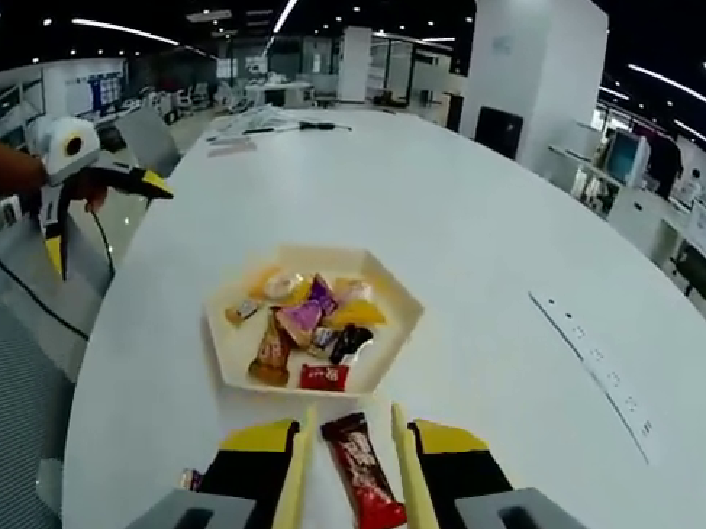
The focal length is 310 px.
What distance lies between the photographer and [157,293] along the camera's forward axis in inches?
13.04

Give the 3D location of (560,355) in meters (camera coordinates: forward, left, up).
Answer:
(0.294, -0.249, -0.104)

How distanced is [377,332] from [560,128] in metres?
3.111

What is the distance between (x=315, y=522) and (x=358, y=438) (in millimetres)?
75

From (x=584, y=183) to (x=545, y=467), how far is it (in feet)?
11.622

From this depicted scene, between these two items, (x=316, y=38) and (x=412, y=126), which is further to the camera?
(x=316, y=38)

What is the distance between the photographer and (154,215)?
1.649 ft

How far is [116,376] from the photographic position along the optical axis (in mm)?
229

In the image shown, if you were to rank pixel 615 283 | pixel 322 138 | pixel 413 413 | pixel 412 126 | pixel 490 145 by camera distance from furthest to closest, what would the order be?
pixel 490 145 > pixel 412 126 > pixel 322 138 > pixel 615 283 > pixel 413 413

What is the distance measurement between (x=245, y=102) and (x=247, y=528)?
6423mm

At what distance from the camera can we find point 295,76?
5553 millimetres

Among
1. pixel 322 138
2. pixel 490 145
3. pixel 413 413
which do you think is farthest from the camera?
pixel 490 145

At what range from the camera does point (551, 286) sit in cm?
40.5

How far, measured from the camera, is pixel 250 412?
22.7cm

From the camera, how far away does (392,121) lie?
1452 millimetres

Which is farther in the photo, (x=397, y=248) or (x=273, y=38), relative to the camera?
(x=273, y=38)

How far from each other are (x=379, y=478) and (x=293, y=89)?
5.930 m

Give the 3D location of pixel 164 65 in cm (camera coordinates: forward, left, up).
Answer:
(474.5, 411.8, 450.3)

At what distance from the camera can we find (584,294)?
1.296 feet

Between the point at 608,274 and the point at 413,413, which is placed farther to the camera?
the point at 608,274

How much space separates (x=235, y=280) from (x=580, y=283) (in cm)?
52.9

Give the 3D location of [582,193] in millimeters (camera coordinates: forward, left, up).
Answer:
(2618, -2495, 845)

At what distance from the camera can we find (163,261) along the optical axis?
0.386 metres
